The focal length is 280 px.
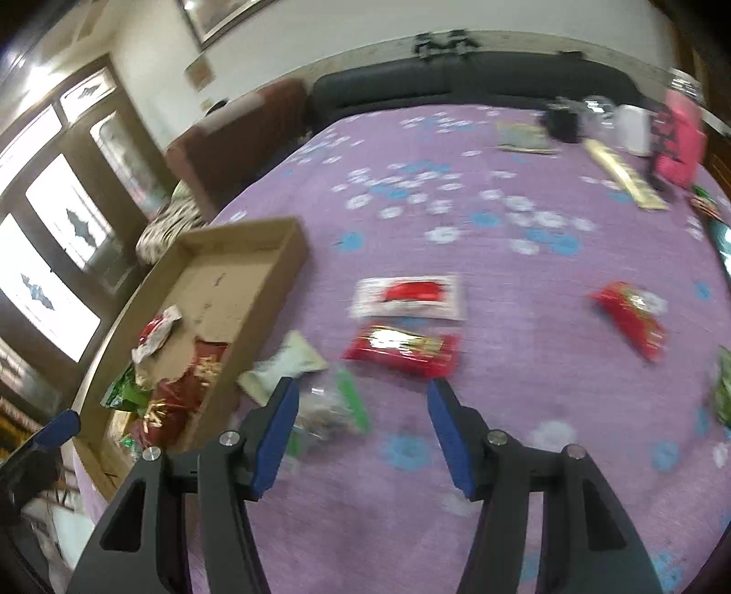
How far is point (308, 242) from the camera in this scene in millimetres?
275

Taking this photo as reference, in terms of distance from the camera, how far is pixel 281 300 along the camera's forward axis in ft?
0.740

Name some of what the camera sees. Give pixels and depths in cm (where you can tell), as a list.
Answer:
- red bar (402, 350): 15.6 cm
- red packet (633, 318)
- shallow cardboard tray (279, 270): 21.7 cm
- clear green-edged packet (334, 409)
- white-and-red packet (411, 297): 18.3 cm
- pale packet (286, 373)

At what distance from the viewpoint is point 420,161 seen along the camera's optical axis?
0.327 m

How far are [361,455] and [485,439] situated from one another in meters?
0.088

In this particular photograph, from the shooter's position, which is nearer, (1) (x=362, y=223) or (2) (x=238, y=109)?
(1) (x=362, y=223)

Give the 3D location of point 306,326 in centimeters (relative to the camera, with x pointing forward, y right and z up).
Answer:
(20.9, -4.4, -1.3)

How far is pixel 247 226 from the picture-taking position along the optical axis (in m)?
0.262

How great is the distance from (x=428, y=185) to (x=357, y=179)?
0.332ft

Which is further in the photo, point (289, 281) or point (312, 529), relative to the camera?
point (289, 281)

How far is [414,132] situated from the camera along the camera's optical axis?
40.5cm

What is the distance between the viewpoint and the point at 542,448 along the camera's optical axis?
0.112m

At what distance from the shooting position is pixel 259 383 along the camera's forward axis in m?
0.170

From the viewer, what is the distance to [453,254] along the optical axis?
0.210 m

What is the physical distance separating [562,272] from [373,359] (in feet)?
0.505

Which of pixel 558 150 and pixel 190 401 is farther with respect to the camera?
pixel 558 150

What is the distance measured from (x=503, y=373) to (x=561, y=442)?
0.055 metres

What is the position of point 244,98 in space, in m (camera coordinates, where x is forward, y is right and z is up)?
(1.080, -0.636, 1.124)
